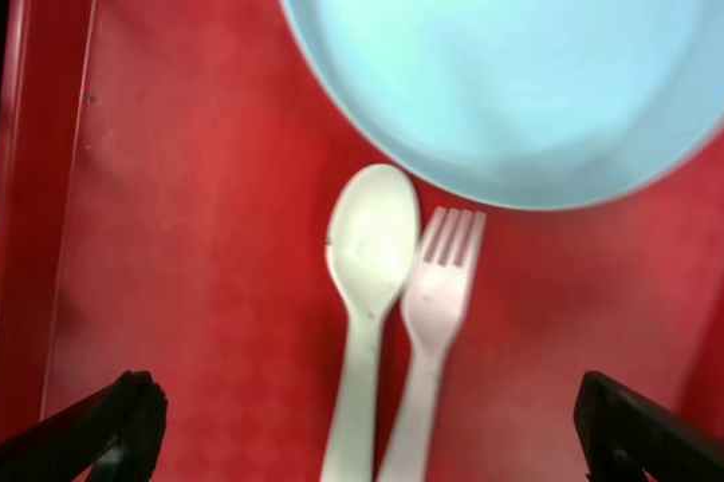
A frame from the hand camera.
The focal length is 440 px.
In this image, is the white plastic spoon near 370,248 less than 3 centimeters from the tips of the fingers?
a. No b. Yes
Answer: a.
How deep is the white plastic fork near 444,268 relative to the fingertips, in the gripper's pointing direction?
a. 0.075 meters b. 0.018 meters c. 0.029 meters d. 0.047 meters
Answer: a.
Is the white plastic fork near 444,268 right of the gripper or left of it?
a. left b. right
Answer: b.
